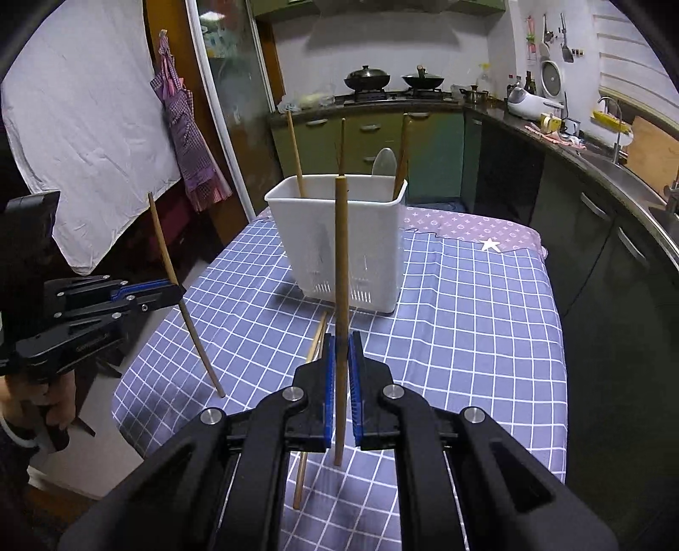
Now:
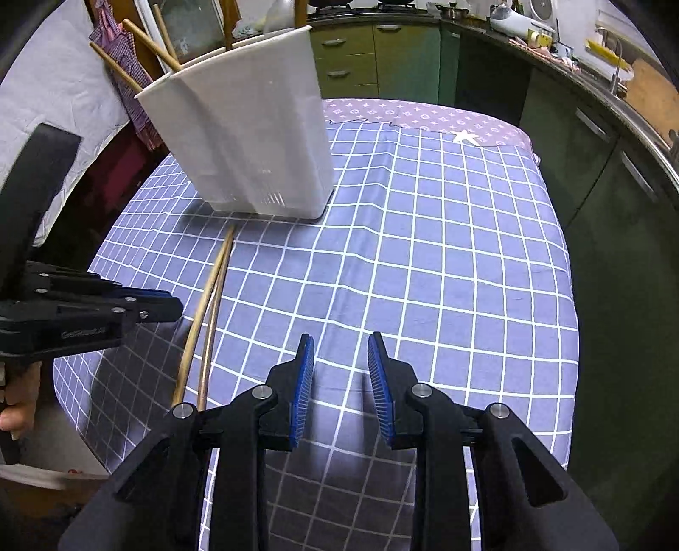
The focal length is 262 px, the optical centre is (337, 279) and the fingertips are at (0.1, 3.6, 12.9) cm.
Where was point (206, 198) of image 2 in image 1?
[304, 287]
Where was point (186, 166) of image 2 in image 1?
[295, 262]
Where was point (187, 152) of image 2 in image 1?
[301, 253]
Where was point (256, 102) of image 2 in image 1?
[372, 238]
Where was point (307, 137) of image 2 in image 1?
[397, 261]
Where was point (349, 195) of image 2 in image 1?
[411, 296]
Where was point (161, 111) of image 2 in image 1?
[288, 220]
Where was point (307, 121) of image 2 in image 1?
[397, 251]
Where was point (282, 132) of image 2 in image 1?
[383, 258]
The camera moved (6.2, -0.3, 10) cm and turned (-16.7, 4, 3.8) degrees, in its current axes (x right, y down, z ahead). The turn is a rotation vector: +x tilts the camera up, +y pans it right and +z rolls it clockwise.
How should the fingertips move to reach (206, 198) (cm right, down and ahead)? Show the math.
In image 1: (304, 287)
Lens distortion: too large to triangulate
Depth by eye ≈ 24.1 cm
Right of the camera ≈ -13.8 cm
Down from the camera ≈ -8.6 cm
Offset = (right, down, depth) - fingertips = (-13.8, -8.6, 24.1) - (0.1, 3.6, 12.9) = (-13.9, -12.2, 11.2) cm
Between the fingers? no
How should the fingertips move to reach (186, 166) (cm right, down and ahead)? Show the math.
In image 1: (295, 262)
Lens distortion: too large to triangulate
Depth by eye ≈ 19.8 cm
Right of the camera ≈ -14.0 cm
Down from the camera ≈ -10.6 cm
Offset = (right, down, depth) - fingertips = (-14.0, -10.6, 19.8) - (0.1, 3.6, 12.9) = (-14.1, -14.2, 6.9) cm
Between the fingers? no
